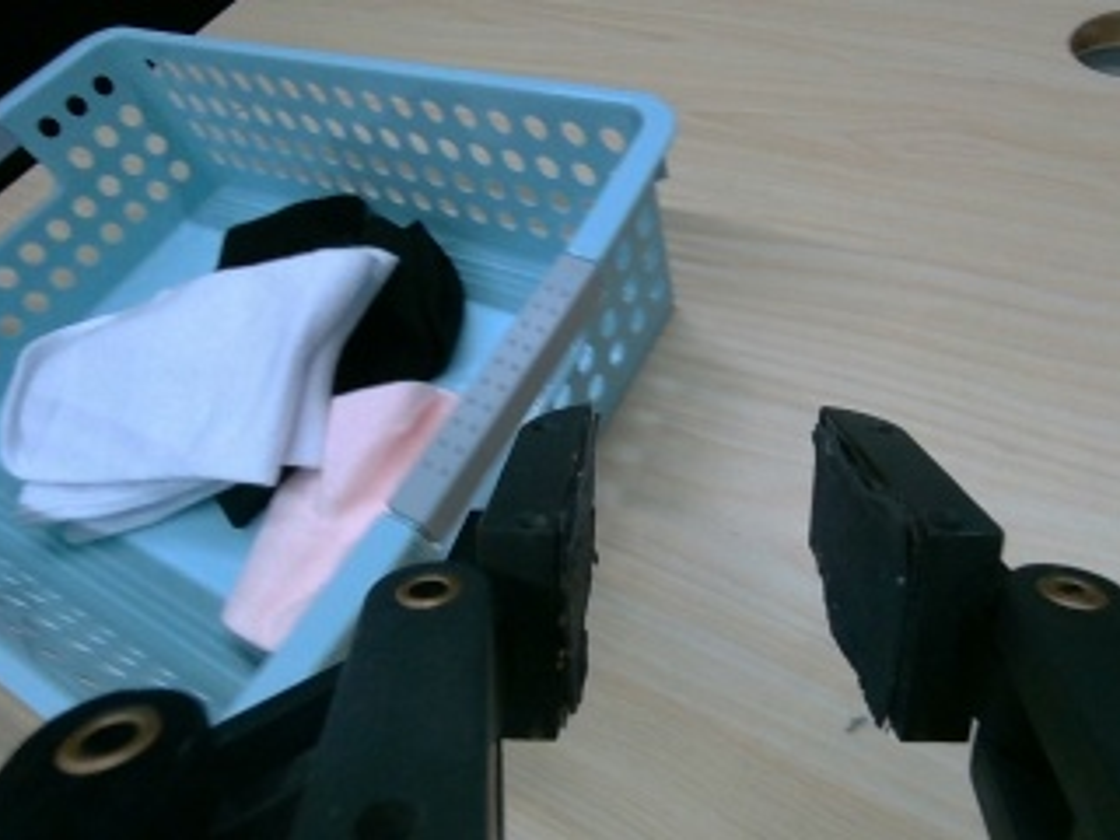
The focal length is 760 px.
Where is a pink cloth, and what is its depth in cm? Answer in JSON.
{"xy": [386, 421], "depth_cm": 24.5}
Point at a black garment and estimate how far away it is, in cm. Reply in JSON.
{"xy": [407, 334], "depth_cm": 28.0}
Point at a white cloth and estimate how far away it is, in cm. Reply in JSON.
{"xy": [169, 397], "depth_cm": 26.8}
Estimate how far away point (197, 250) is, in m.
0.366
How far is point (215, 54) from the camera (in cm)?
30.4
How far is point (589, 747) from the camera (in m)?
0.208
